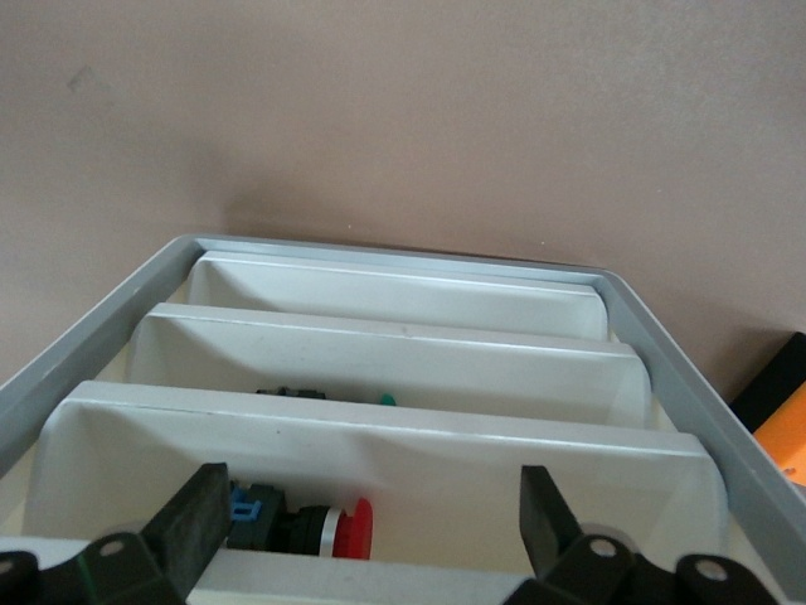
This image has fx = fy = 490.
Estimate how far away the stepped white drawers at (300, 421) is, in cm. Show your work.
Actual span: about 26.7 cm
Edge pixels: (9, 421), (728, 421)
Span in pixels = 728 - 9 = 719 px
Depth = focal length * actual span / span in pixels = 490 * 26.7 / 719 = 18.2 cm
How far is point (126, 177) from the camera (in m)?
0.312
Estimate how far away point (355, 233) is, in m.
0.319
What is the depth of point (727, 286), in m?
0.317
